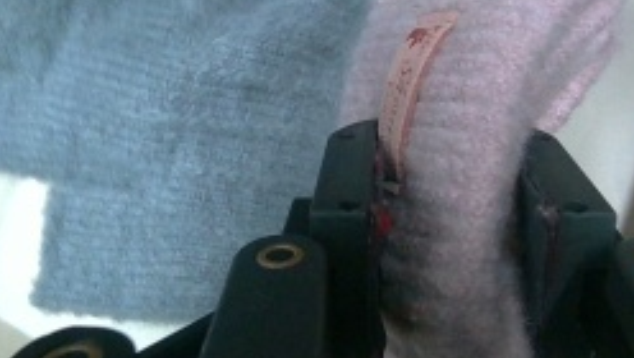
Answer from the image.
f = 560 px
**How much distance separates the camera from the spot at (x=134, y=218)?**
About 5.0 inches.

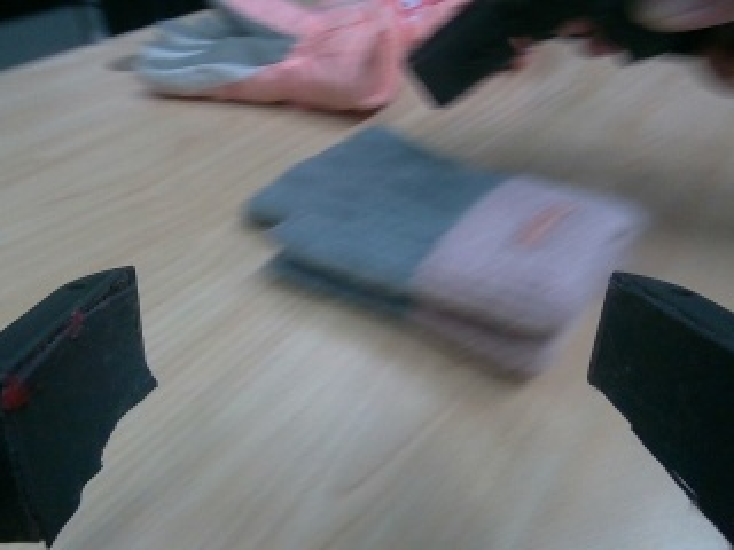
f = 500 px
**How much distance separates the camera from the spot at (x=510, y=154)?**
About 11.9 inches.

